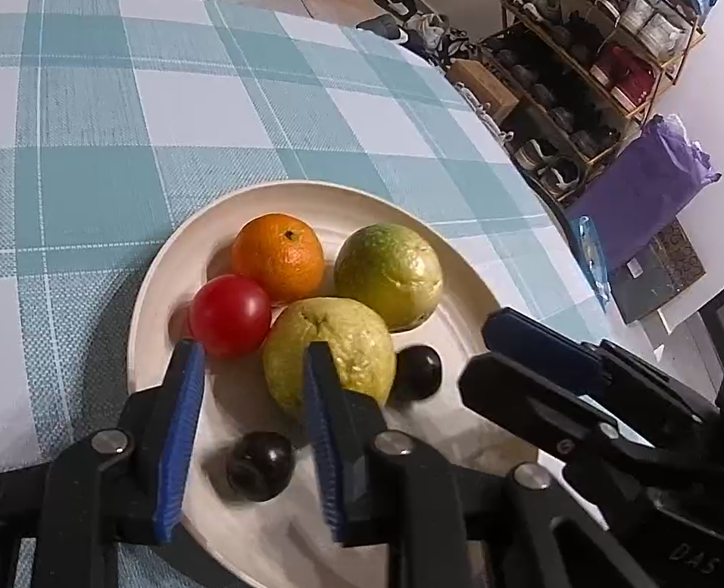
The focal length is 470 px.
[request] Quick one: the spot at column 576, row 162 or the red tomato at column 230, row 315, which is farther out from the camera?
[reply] The spot at column 576, row 162.
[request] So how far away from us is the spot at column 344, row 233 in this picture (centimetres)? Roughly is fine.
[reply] 24 centimeters.
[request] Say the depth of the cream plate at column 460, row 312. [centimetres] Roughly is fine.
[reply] 26 centimeters.
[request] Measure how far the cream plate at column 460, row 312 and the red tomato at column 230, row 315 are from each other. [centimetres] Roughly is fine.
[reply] 14 centimeters.
